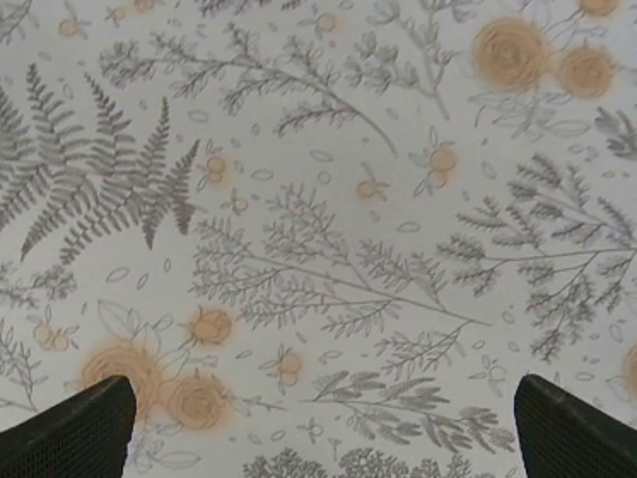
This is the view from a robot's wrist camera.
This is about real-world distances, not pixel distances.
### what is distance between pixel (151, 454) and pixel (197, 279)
about 9.3 cm

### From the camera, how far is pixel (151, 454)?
about 33.7 cm

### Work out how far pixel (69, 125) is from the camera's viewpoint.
about 35.7 cm

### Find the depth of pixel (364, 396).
about 33.8 cm

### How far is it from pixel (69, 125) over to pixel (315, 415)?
about 19.7 cm

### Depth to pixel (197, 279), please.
about 34.6 cm

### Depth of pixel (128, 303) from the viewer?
about 34.6 cm

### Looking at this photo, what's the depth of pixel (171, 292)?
about 34.6 cm

